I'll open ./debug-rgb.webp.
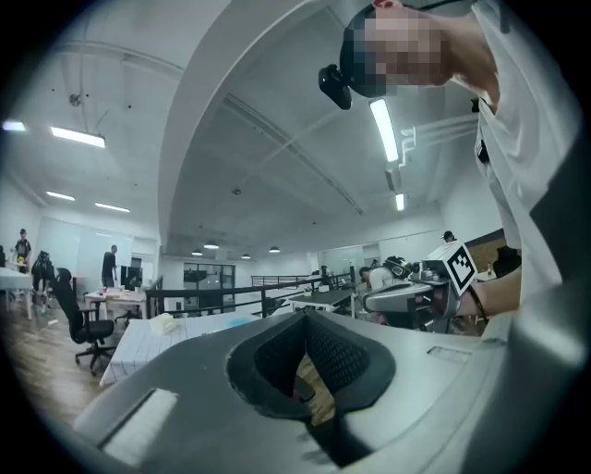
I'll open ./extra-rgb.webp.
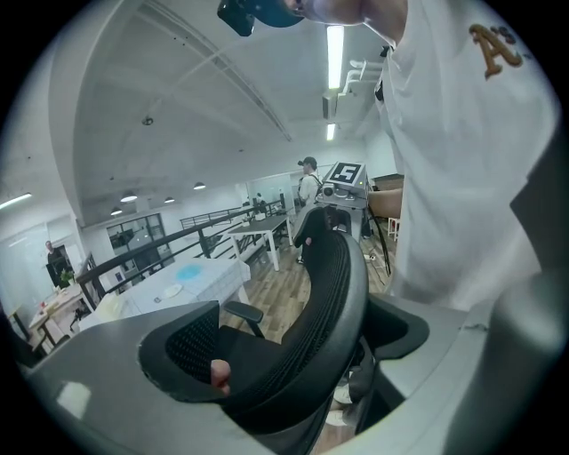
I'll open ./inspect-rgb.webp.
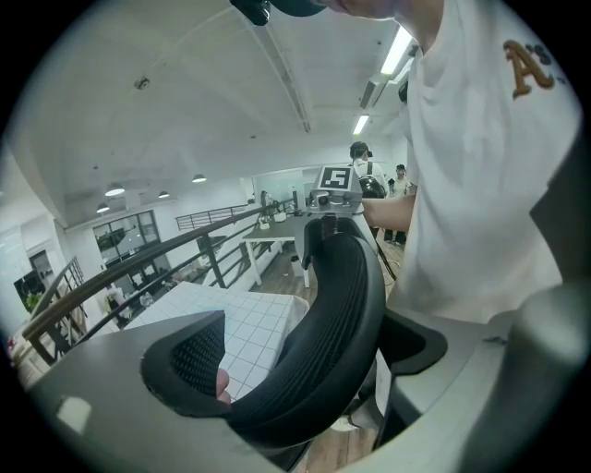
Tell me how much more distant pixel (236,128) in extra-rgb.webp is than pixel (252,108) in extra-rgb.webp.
0.77 m

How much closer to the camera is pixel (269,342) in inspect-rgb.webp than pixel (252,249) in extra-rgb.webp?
2.66 m

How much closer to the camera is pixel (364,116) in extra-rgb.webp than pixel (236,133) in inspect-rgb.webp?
0.94 m

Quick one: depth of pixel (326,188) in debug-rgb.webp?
3.78 m

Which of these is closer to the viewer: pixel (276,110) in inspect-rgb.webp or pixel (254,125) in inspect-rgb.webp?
pixel (276,110) in inspect-rgb.webp

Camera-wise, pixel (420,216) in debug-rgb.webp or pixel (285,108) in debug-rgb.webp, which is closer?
pixel (285,108) in debug-rgb.webp

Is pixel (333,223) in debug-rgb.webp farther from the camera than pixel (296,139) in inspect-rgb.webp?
yes

